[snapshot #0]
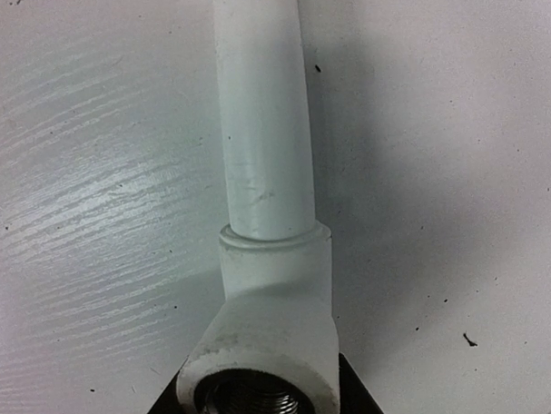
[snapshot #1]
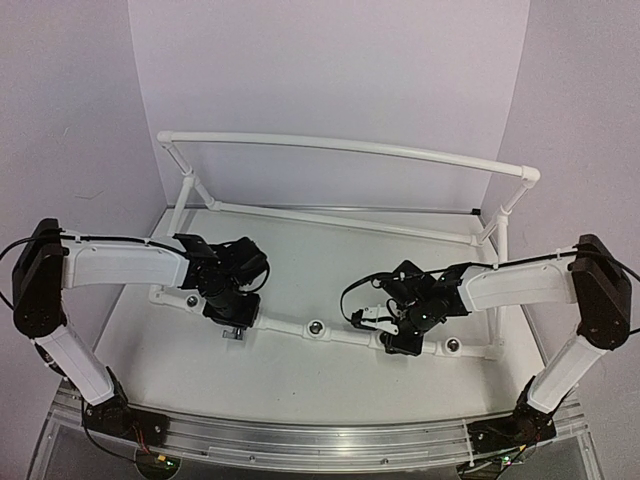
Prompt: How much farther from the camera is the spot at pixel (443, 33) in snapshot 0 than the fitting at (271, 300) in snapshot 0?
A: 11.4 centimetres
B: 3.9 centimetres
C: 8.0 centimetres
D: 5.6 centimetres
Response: B

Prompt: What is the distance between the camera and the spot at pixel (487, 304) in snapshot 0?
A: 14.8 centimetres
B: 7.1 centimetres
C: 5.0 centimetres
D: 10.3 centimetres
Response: A

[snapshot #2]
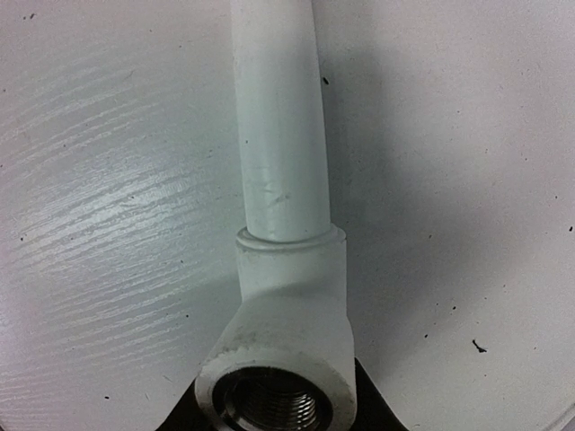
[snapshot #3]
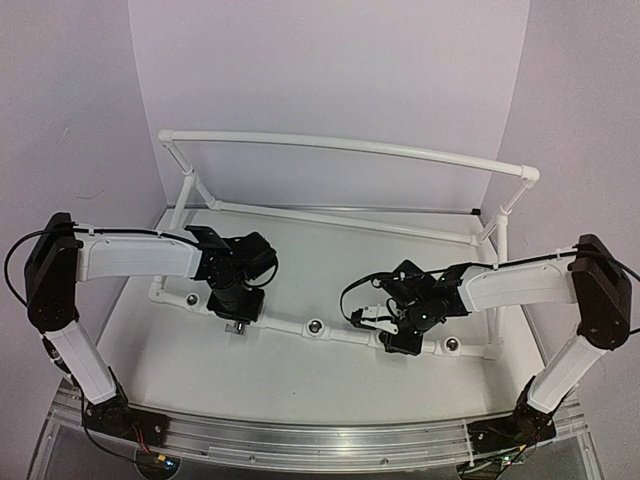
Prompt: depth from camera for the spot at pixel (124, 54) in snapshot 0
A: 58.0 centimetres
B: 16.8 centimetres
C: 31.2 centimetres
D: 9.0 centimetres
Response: D

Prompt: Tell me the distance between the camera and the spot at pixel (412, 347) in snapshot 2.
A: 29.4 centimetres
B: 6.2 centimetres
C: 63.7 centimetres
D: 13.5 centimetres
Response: D

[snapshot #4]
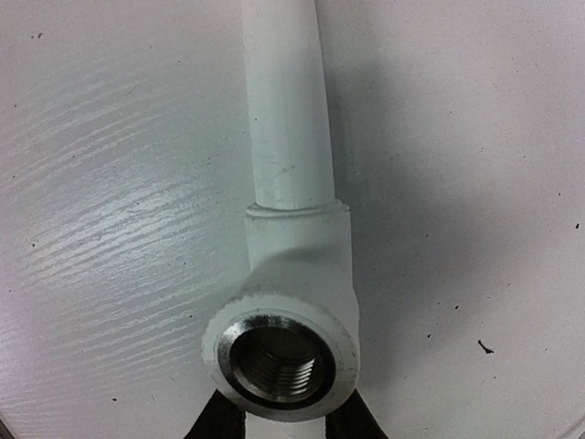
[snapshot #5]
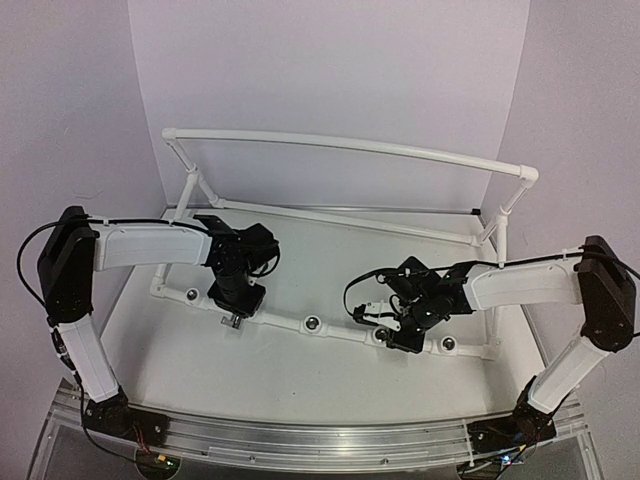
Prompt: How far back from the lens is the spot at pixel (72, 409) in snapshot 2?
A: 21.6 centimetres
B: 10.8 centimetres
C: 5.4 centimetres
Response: B

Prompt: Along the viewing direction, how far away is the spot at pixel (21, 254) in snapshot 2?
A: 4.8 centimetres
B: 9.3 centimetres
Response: B

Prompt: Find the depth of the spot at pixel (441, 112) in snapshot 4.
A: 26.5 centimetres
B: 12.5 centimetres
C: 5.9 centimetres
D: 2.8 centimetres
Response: B

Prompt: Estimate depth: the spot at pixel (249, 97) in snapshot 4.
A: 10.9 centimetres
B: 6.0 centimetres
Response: A

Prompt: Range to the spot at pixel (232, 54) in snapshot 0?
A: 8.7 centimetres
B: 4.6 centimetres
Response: A

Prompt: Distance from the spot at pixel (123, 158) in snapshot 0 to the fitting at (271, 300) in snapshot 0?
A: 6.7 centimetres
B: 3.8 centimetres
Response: A

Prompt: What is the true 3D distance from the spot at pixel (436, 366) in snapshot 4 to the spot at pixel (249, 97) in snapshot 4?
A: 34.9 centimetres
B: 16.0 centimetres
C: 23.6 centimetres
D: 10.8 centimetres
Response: B

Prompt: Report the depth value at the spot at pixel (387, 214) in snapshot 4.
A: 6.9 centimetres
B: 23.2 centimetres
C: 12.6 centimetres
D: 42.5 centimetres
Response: C

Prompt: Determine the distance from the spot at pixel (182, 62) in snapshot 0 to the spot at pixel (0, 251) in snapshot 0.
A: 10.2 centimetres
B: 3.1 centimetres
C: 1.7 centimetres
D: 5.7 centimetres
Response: A

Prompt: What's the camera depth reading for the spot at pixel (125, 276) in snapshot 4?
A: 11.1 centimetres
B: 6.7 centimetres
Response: A

